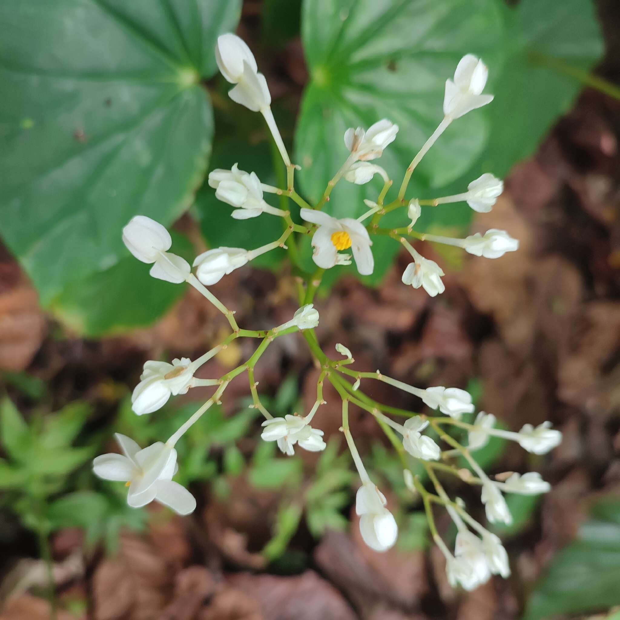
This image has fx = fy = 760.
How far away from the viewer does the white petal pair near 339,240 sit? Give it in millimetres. 138mm
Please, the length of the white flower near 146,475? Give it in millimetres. 20mm
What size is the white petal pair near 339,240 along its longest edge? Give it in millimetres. 16mm
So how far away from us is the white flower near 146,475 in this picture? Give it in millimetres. 142mm
